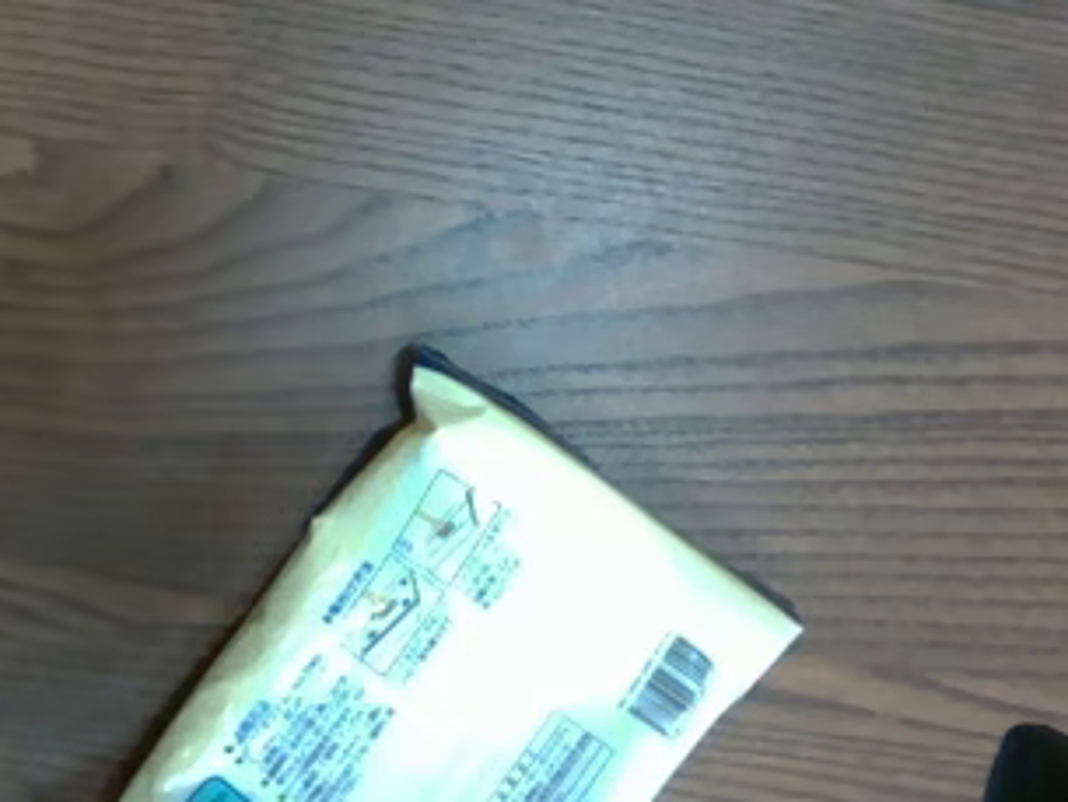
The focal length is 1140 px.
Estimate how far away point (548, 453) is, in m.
0.32
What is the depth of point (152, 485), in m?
0.34
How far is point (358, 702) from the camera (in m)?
0.32
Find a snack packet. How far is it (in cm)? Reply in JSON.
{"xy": [491, 656], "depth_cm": 31.8}
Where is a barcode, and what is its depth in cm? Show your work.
Location: (670, 691)
Edges: (648, 726), (696, 648)
Span in pixels = √((696 - 648)² + (726 - 648)²) = 92 px
Physical span ≈ 2.5 cm
Depth = focal length × physical span / span in pixels = 1140 × 2.5 / 92 = 31.0 cm
